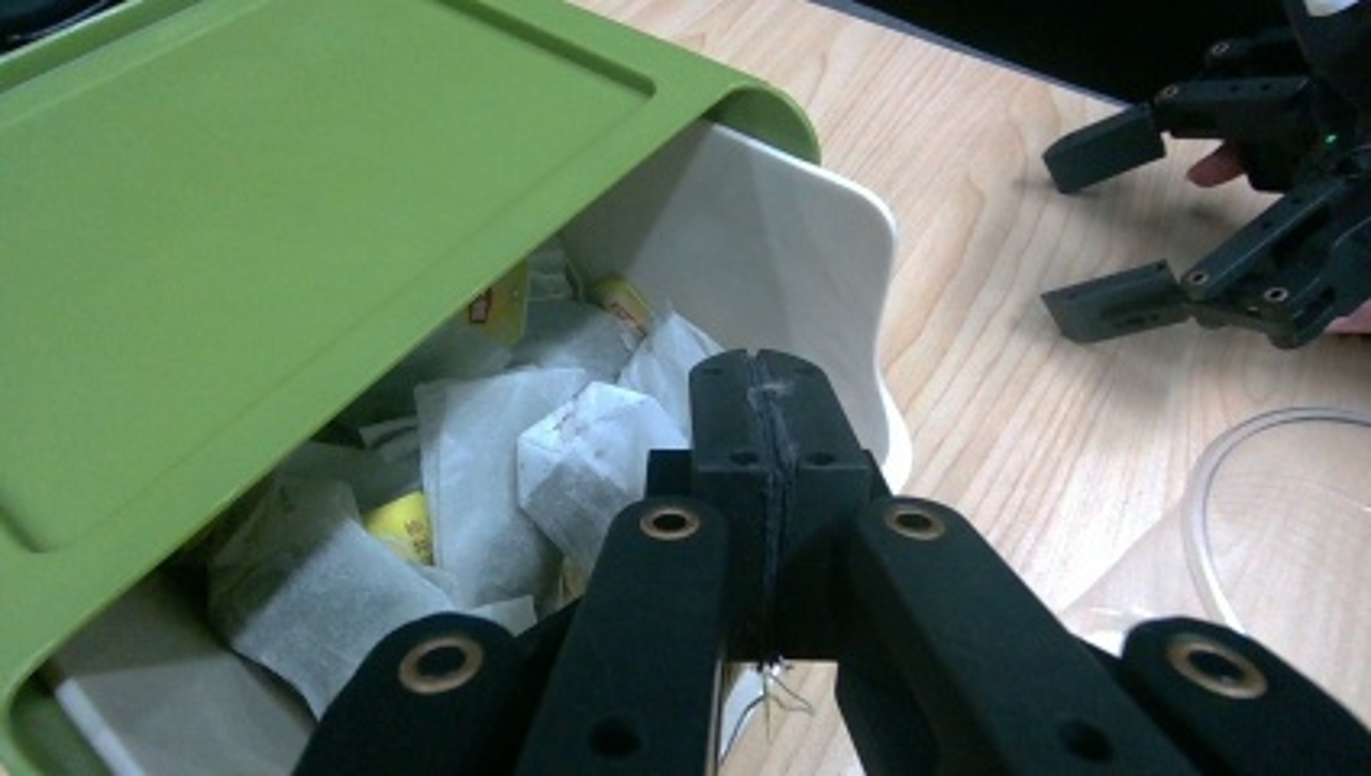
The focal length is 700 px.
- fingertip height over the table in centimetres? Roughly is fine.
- Approx. 11 cm
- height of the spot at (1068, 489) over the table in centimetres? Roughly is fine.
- Approx. 0 cm
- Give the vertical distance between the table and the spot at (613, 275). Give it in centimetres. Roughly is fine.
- Approx. 6 cm
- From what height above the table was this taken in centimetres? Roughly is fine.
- Approx. 21 cm
